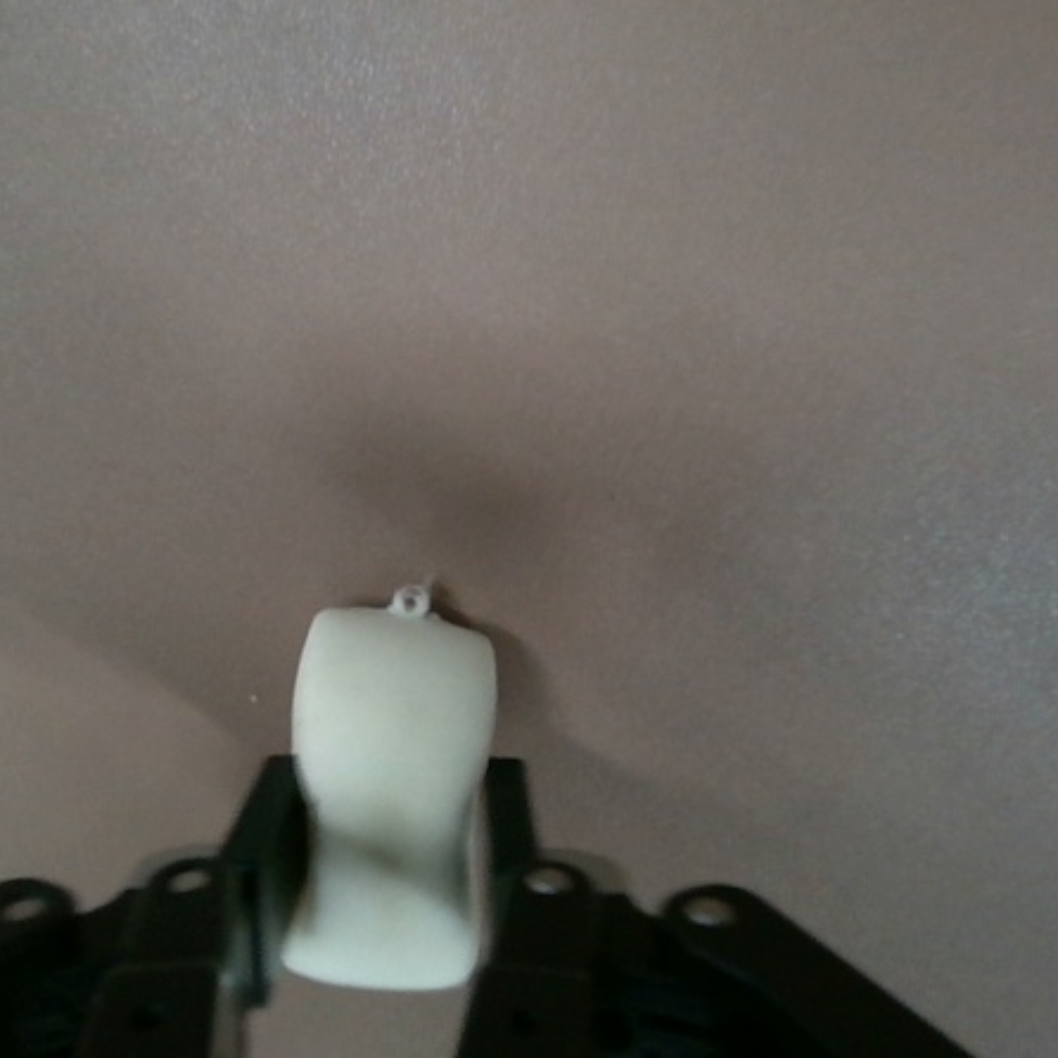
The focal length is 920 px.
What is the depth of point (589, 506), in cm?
16.2
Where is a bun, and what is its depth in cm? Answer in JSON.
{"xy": [392, 793], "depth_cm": 14.7}
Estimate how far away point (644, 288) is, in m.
0.152
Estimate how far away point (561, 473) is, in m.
0.161
